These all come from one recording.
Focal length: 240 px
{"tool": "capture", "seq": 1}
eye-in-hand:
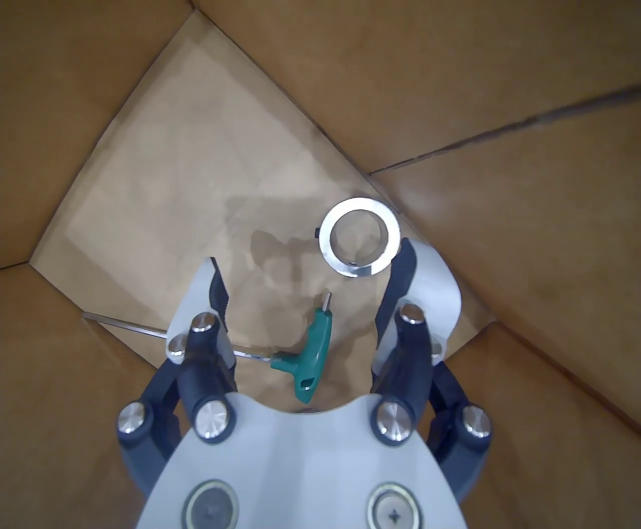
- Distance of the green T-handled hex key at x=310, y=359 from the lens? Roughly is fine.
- 7 in
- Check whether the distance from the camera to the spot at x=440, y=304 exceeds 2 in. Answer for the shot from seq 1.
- Yep
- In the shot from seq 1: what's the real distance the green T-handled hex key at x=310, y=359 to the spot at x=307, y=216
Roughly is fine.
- 4 in
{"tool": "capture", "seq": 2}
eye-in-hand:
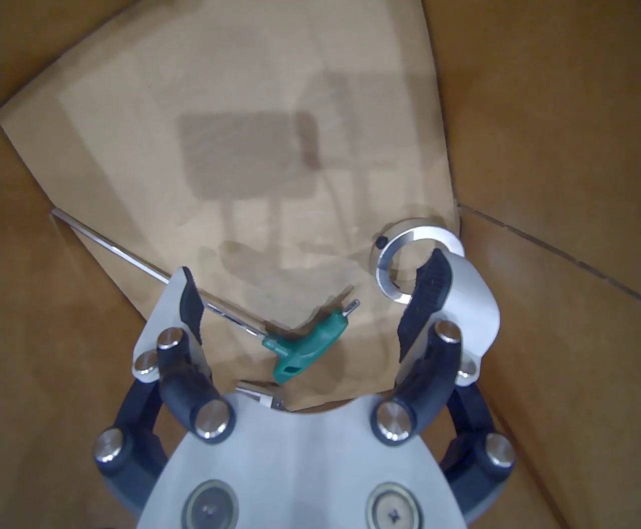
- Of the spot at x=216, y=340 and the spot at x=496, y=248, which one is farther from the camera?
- The spot at x=216, y=340
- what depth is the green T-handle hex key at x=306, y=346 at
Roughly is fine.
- 6 in
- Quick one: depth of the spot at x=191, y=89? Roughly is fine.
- 4 in
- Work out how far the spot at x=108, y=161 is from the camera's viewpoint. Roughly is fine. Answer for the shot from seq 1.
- 6 in
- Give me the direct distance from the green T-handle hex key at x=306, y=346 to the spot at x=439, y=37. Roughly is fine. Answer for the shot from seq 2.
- 7 in
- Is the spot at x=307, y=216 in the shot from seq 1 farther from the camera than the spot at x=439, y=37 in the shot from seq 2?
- Yep
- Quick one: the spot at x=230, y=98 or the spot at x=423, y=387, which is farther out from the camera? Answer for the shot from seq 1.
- The spot at x=230, y=98
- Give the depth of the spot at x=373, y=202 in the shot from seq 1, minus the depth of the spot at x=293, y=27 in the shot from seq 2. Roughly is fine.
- 2 in
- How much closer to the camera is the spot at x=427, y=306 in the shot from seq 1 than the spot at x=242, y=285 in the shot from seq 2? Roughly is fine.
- 3 in
